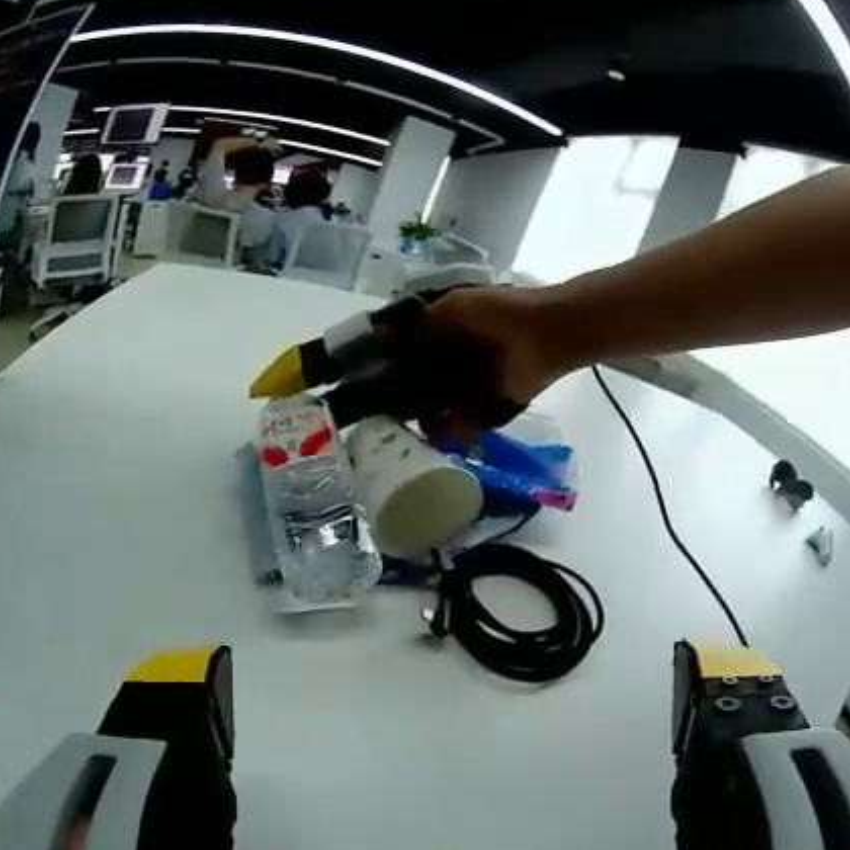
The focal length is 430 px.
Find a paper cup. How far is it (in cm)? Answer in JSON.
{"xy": [419, 496], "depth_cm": 24.1}
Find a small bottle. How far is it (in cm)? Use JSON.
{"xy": [328, 557], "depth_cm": 21.5}
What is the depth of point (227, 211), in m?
1.67
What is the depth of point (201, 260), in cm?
183.0
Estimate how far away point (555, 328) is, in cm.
23.9
